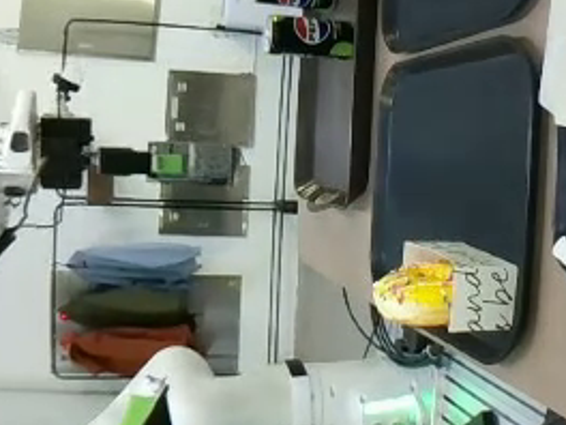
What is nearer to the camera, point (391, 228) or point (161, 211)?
point (391, 228)

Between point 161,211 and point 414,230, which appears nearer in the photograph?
point 414,230

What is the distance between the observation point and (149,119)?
4.52 metres

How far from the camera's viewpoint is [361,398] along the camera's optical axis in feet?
3.59

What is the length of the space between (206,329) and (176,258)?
1.525ft

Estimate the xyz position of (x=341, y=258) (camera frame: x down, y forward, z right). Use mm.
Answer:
(60, 1008, 76)

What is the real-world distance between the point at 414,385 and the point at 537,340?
573 millimetres

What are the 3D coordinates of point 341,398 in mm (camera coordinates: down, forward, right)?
(269, 1101, 82)

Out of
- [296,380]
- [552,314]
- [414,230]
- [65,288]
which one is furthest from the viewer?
[65,288]

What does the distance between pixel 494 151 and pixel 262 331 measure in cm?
416.3

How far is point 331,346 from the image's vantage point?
4257 millimetres

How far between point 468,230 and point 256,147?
4.00 meters

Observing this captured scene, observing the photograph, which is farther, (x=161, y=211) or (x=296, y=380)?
(x=161, y=211)

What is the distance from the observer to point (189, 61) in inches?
179.02

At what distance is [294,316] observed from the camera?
4.72 metres

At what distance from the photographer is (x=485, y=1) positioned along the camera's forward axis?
0.64 meters

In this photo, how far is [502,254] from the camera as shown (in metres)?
0.61

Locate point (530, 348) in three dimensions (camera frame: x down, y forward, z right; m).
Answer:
(0.104, 0.557, 0.184)

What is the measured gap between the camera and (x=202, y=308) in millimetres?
4640

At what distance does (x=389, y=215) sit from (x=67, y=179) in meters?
0.39

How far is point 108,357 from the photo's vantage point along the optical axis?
452.8 cm

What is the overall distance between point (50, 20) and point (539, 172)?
4.30 m

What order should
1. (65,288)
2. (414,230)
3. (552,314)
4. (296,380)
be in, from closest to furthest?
(552,314)
(414,230)
(296,380)
(65,288)
